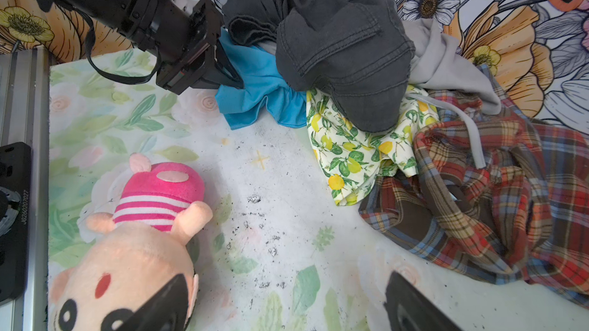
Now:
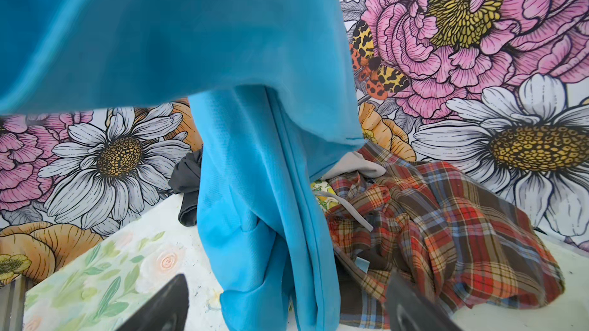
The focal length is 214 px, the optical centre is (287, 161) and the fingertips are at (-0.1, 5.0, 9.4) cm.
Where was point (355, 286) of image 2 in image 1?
[426, 214]
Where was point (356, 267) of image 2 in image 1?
[450, 198]
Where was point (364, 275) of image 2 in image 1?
[457, 210]
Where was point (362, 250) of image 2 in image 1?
[453, 183]
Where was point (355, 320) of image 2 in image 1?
[410, 243]
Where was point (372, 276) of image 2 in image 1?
[464, 214]
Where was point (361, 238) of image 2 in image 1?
[455, 171]
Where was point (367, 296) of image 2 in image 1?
[437, 228]
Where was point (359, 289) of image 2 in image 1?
[430, 217]
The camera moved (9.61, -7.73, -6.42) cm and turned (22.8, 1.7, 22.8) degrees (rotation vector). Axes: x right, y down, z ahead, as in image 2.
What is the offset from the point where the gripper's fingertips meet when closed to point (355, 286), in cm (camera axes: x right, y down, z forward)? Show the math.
In image 1: (426, 214)
Lens distortion: small
With the camera's turn undone = (426, 214) rotated by (-22.8, -1.7, -22.8) degrees = (464, 245)
Shift in x = 464 - 355 = 109 px
Pixels from centre = 464 - 287 = 177 px
Depth = (focal length · move right - pixels from centre · move ahead) / shift = (214 · 9.61 - 177 · (-6.42)) / 109 = (2056.54 - (-1136.34)) / 109 = 3192.88 / 109 = 29.3 cm
Right of the camera ≈ 9.4 cm
Down from the camera ≈ 15.9 cm
From the fingertips = (right, down, depth) - fingertips = (9.4, 15.9, 29.3) - (-0.1, 5.0, 9.4) = (9.5, 10.9, 19.9) cm
Would the fingertips close on that exact spot? no
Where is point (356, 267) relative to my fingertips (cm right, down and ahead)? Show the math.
In image 1: (450, 198)
Lens distortion: small
With the camera's turn undone = (450, 198) rotated by (-22.8, -1.7, -22.8) degrees = (474, 217)
Shift in x = 474 - 356 = 118 px
Pixels from centre = 474 - 287 = 187 px
Depth = (focal length · move right - pixels from centre · move ahead) / shift = (214 · 9.61 - 187 · (-6.42)) / 118 = (2056.54 - (-1200.54)) / 118 = 3257.08 / 118 = 27.6 cm
Right of the camera ≈ 9.0 cm
Down from the camera ≈ 12.7 cm
From the fingertips = (right, down, depth) - fingertips = (9.0, 12.7, 27.6) - (-0.1, 5.0, 9.4) = (9.1, 7.7, 18.2) cm
Would the fingertips close on that exact spot? no
